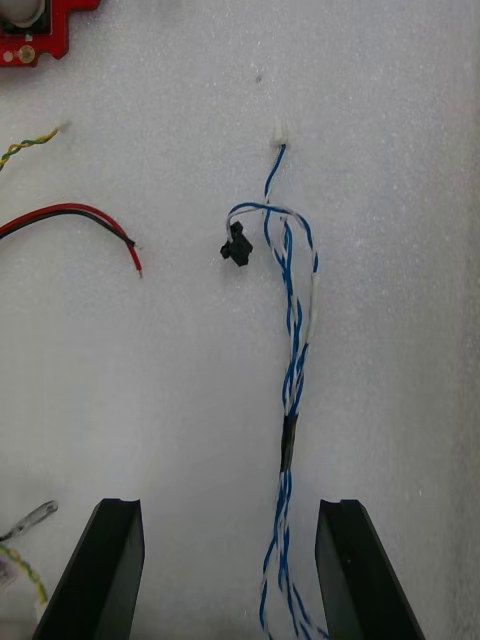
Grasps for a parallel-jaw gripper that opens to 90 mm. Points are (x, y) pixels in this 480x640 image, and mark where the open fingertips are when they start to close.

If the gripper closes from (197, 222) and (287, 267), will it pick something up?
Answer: No

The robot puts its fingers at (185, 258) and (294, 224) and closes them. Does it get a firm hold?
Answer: Yes

